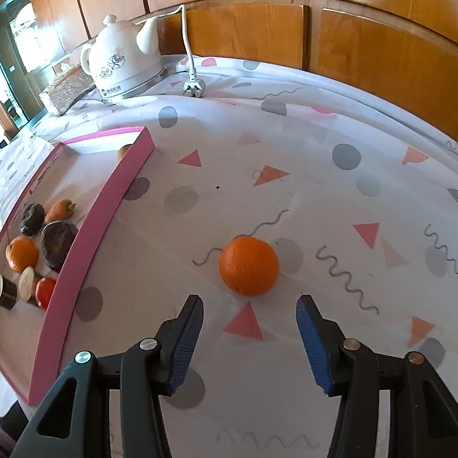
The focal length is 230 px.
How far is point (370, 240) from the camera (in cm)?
17.7
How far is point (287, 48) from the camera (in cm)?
26.8
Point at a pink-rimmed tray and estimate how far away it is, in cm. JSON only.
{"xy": [105, 209], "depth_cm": 18.0}
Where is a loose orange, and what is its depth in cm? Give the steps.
Location: (249, 266)
Opposite edges: (223, 249), (275, 283)
Size in pixels = sqrt((275 - 223)**2 + (283 - 249)**2) = 62 px
Actual size ~ 3.9 cm
Distance = focal length * actual size / size in pixels = 230 * 3.9 / 62 = 14.5 cm
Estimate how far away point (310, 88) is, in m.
0.269
